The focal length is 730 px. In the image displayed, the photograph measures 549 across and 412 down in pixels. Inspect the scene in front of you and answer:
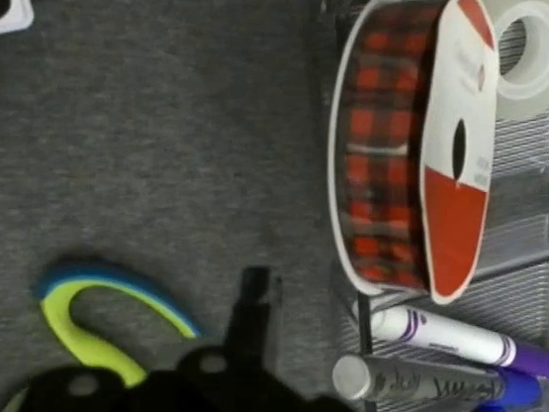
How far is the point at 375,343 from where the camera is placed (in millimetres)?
273

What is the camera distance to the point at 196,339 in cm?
28.8

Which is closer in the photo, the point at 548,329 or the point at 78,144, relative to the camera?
the point at 78,144

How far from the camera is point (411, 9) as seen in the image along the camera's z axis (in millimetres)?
211

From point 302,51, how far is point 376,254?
9.4cm

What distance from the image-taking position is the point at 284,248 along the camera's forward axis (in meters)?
0.295

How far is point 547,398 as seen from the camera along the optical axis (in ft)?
1.182

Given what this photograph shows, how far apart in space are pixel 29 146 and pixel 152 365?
0.327 ft

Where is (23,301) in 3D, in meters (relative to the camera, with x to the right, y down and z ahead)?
(-0.089, 0.034, 0.271)

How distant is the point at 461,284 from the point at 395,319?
4.2cm

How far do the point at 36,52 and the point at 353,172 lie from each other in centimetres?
11.3

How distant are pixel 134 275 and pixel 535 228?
0.581ft

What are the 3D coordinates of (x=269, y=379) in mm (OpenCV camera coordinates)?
(-1, 27, 112)

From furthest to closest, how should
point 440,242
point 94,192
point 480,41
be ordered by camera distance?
point 94,192, point 480,41, point 440,242

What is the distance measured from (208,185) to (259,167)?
21 millimetres

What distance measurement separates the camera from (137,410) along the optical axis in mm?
112

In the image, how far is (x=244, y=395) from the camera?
0.107 meters

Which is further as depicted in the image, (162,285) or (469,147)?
(162,285)

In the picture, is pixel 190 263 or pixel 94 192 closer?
pixel 94 192

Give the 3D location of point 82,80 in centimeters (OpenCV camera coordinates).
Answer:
(-6.3, -4.2, 25.0)

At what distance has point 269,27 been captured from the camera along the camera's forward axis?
0.262m

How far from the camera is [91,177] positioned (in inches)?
10.32

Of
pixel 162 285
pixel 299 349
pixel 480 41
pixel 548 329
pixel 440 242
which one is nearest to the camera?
pixel 440 242
